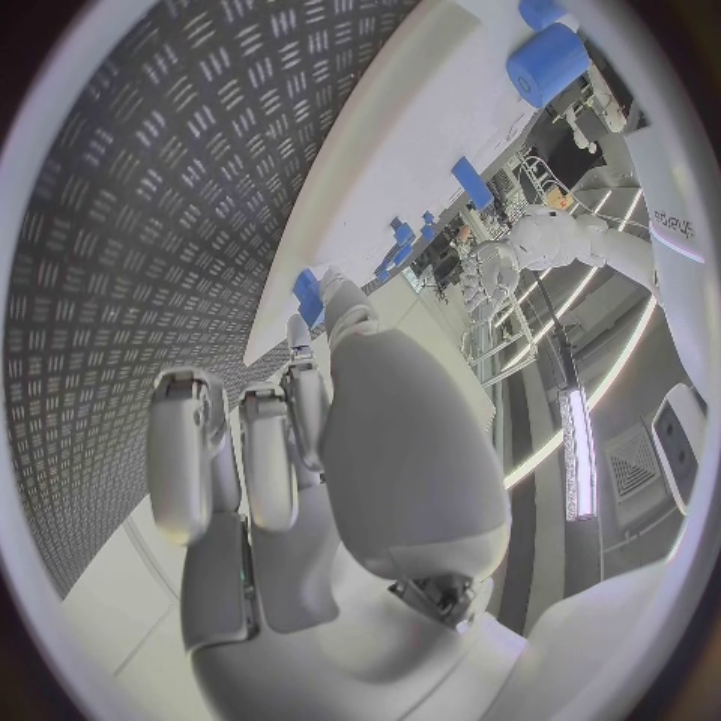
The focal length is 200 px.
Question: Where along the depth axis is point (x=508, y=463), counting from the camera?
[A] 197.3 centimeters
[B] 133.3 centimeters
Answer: A

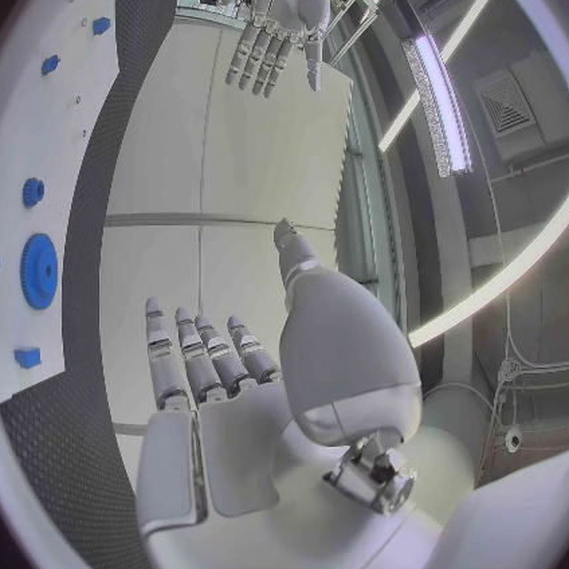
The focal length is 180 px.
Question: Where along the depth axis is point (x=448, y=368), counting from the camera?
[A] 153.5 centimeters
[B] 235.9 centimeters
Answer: A

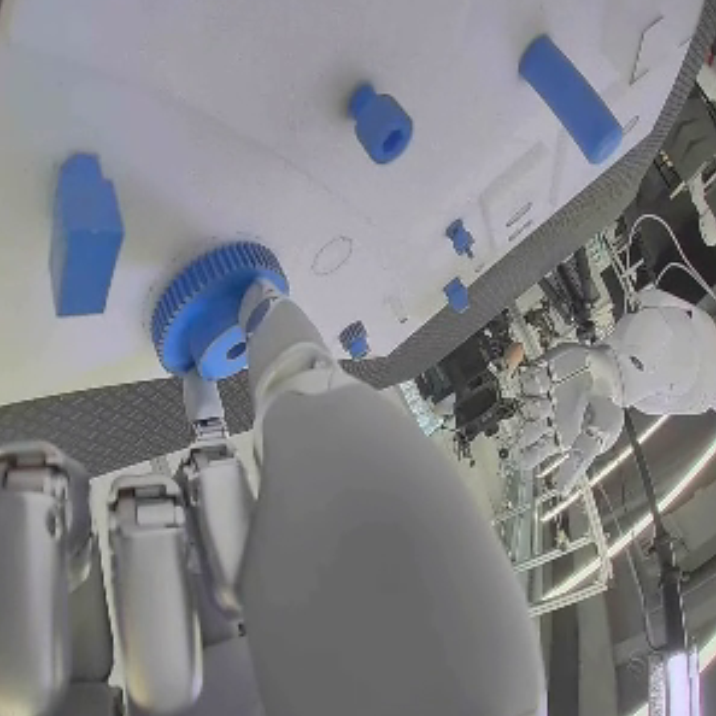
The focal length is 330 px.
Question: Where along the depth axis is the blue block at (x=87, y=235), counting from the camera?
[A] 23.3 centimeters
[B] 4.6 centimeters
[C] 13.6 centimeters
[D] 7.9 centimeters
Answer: B

